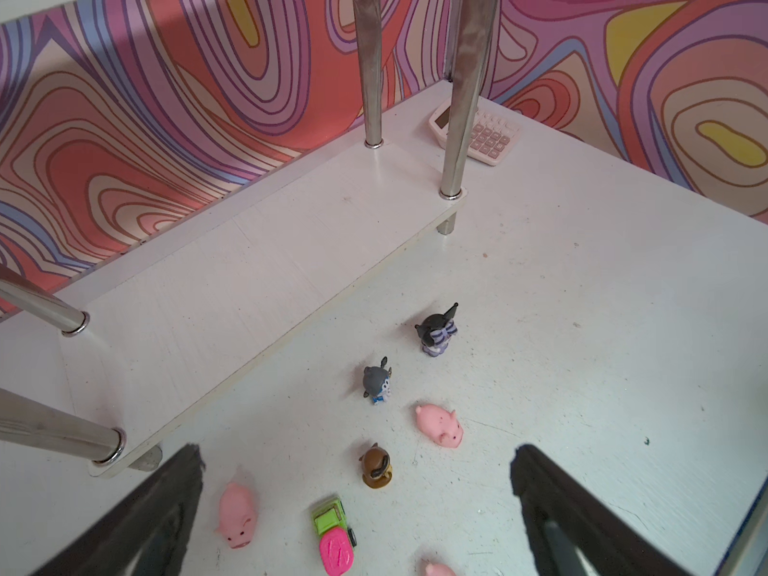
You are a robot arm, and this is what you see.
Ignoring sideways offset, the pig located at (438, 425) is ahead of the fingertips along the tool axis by 16.0 centimeters.
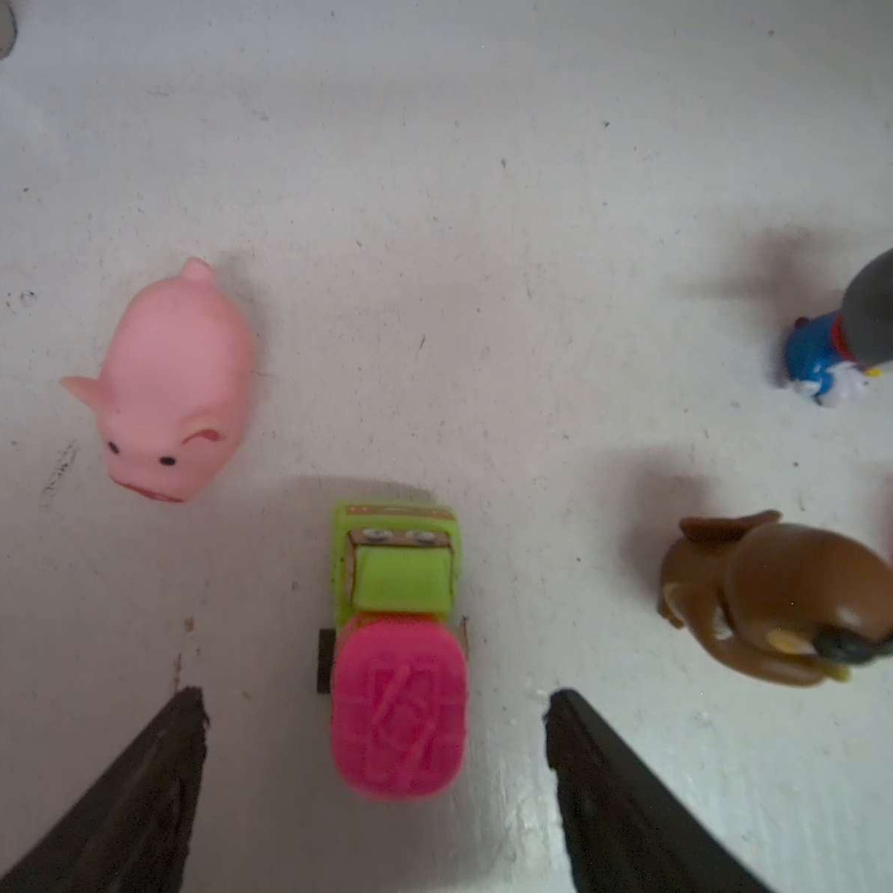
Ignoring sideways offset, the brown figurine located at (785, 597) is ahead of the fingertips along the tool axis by 0.8 centimeters.
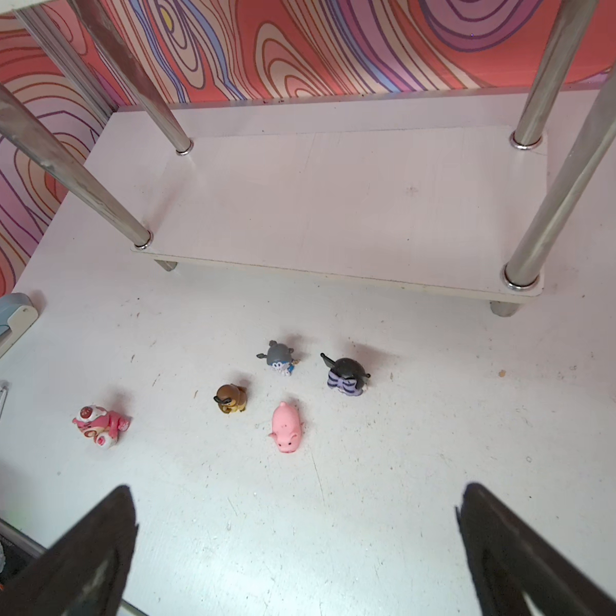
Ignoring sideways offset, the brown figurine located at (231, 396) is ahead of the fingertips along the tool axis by 25.0 centimeters.
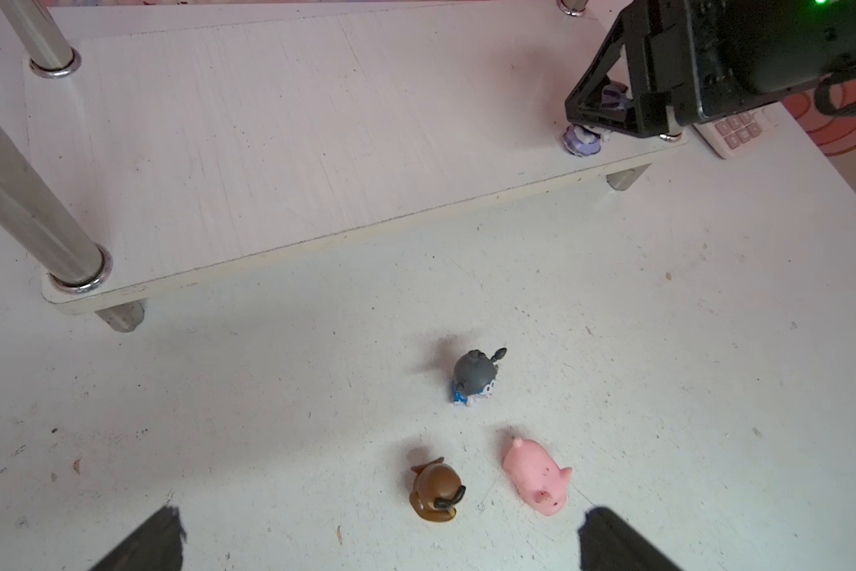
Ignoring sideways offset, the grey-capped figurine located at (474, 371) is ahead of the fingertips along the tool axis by 16.2 centimeters.
